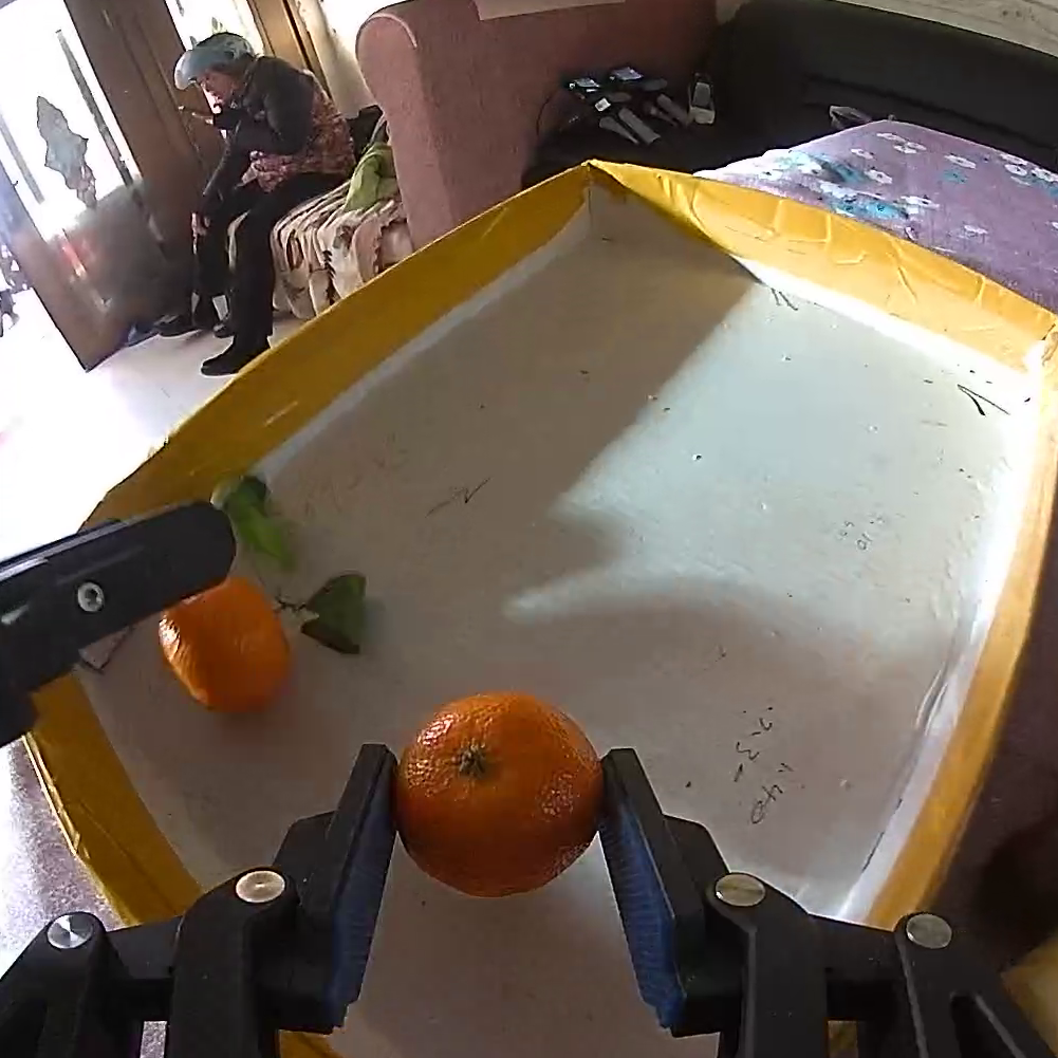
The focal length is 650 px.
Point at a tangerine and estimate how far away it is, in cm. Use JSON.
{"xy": [498, 784], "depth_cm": 9.9}
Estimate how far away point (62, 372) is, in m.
2.44
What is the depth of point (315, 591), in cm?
18.6
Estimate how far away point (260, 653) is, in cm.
15.1
